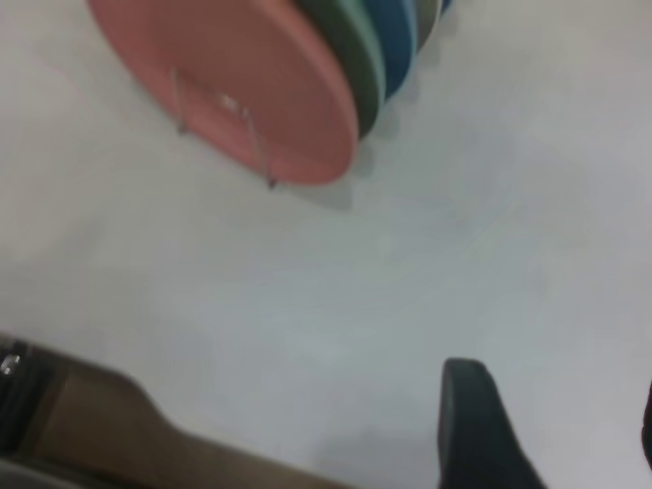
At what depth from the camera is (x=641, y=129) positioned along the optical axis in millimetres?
520

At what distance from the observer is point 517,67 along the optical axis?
20.85 inches

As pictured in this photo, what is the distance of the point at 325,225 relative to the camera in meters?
0.483

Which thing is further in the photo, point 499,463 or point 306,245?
point 306,245

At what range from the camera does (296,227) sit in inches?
18.93

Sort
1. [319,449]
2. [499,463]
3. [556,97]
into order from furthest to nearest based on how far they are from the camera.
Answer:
[556,97], [319,449], [499,463]

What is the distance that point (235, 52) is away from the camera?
393 millimetres

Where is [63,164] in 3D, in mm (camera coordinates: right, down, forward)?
(-199, -66, 484)

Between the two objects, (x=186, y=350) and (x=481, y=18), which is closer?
(x=186, y=350)

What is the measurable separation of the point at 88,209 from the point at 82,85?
106mm

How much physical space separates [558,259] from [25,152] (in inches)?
16.61

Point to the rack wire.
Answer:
(266, 163)

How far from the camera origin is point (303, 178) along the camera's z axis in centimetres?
46.8

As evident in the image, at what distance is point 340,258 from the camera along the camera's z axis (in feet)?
1.562

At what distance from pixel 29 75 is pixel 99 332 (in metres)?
0.219

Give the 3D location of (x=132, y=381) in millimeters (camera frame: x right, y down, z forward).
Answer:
(-133, 94, 444)

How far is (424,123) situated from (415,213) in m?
0.079

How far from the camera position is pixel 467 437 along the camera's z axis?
0.318ft
